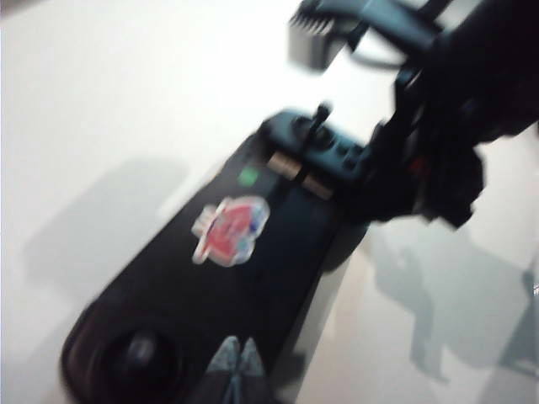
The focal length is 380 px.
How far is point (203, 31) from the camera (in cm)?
32.6
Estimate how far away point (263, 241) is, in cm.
20.7
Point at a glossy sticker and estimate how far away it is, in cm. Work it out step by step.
Location: (227, 229)
Edges: (192, 231), (261, 231)
Size in the image = 261 - 192 = 69 px
True size ≈ 3.7 cm
Depth = focal length * true size / size in the image = 380 * 3.7 / 69 = 20.4 cm
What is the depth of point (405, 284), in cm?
27.3
